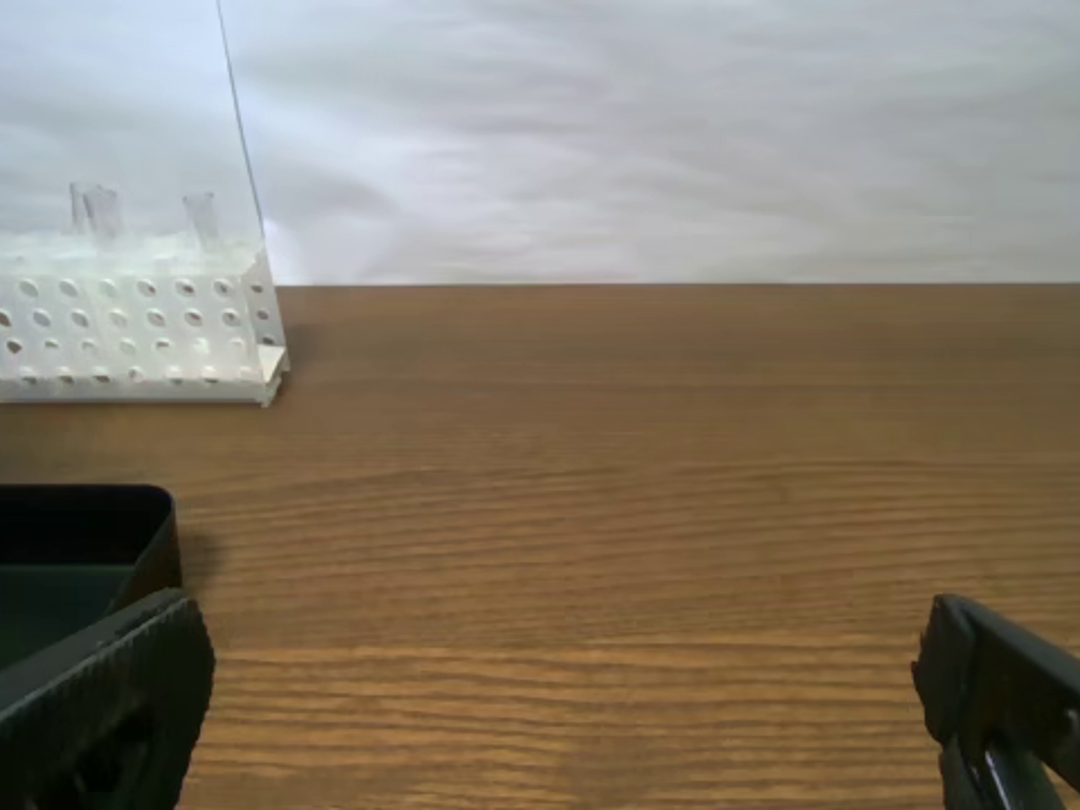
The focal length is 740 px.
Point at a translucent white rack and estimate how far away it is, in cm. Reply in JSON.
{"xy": [97, 316], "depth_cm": 42.1}
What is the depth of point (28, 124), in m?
0.542
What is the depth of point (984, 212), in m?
0.623
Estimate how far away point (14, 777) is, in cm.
6.4
